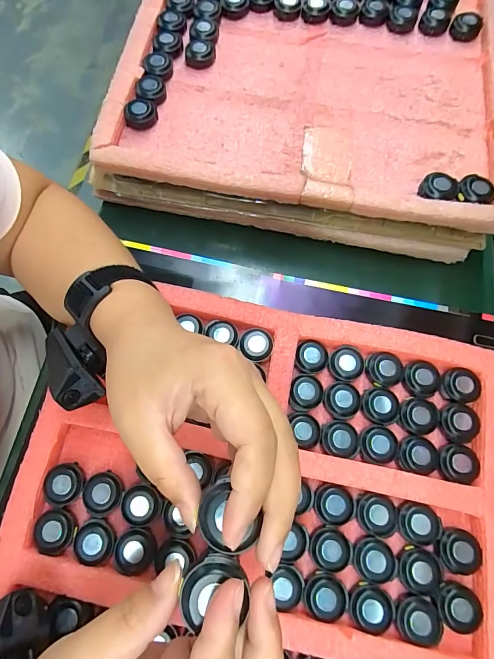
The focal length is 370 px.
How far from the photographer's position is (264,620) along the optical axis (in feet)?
0.473

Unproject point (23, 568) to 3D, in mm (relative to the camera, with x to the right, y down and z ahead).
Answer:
(-156, 167, 243)

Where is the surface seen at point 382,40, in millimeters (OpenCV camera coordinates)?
(145, -312, 414)

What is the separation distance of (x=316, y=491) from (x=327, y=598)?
0.069m

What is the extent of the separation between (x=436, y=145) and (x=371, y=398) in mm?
252

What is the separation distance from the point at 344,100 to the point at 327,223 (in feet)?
0.433

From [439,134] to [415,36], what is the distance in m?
0.135

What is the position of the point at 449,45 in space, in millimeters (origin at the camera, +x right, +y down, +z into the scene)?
(216, -305, 417)

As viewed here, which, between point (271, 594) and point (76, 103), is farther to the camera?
point (76, 103)

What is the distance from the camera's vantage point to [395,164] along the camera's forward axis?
0.357 metres

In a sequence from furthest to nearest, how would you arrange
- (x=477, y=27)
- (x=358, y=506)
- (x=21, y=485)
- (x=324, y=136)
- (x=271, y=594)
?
1. (x=477, y=27)
2. (x=324, y=136)
3. (x=358, y=506)
4. (x=21, y=485)
5. (x=271, y=594)

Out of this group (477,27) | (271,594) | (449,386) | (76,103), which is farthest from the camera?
(76,103)

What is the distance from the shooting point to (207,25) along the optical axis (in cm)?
38.9

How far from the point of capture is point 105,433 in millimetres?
291

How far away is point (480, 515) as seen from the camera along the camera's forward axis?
0.281m

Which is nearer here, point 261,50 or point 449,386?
point 449,386

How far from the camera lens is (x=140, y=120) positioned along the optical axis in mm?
342

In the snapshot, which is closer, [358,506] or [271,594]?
[271,594]

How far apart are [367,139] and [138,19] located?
271 mm

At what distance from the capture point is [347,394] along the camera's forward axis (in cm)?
30.5

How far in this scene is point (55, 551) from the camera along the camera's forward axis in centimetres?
25.2

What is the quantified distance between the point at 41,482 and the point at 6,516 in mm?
31

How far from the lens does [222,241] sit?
0.399 metres
